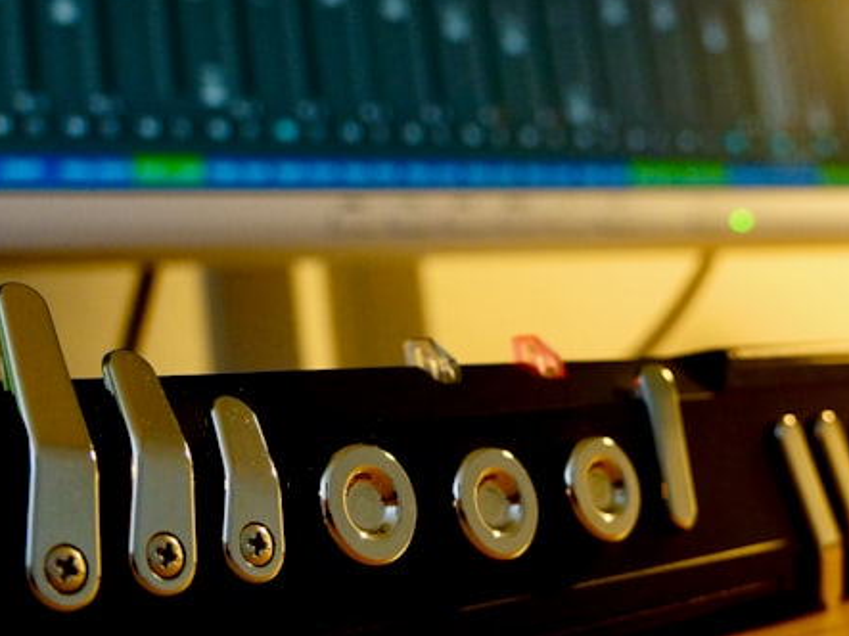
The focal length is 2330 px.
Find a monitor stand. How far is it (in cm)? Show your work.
Position in the image: (315, 313)
Edges: (209, 320), (422, 305)
Apparent size = √((422 − 209)² + (320 − 305)²) = 214 px
Real size ≈ 8.3 cm
Distance from the camera = focal length × real size / apparent size = 2330 × 8.3 / 214 = 90.4 cm
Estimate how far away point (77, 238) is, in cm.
71.8
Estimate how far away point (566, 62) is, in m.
0.85
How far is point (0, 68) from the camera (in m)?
0.72
